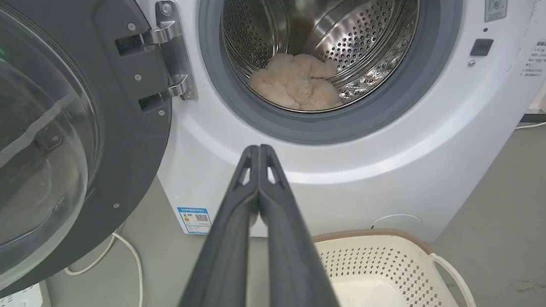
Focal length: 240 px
1. Which is closer: the point at x=37, y=40, the point at x=167, y=247?
point at x=37, y=40
2. Which is closer: the point at x=329, y=181, the point at x=444, y=93?
point at x=444, y=93
3. Which is closer: the point at x=447, y=151, the point at x=522, y=70?
point at x=522, y=70
4. Roughly how far is the point at x=37, y=40 from the point at x=444, y=93 in the actual scene in cm?
49.5
5. Estimate depth: the point at x=4, y=212. (Unit: cm)
26.4
6. So how far is the point at x=167, y=247 from the point at x=4, y=212 in cm?
40.4
7. Not the pixel distance, the real one: how far is the point at x=522, y=70 from the point at x=329, y=181 in cm?
31.6
